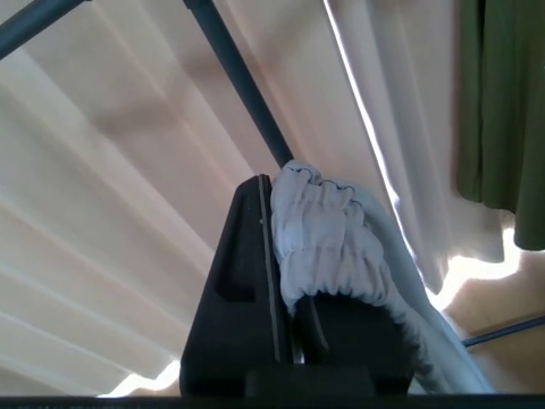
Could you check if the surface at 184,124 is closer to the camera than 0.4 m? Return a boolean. False
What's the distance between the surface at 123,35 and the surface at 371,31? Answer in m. About 0.361 m.
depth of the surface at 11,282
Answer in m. About 0.789 m.
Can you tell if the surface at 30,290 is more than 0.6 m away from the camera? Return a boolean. True
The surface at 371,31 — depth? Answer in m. About 0.537 m.
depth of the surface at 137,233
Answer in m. About 0.795 m.
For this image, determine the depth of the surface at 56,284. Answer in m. About 0.832 m.
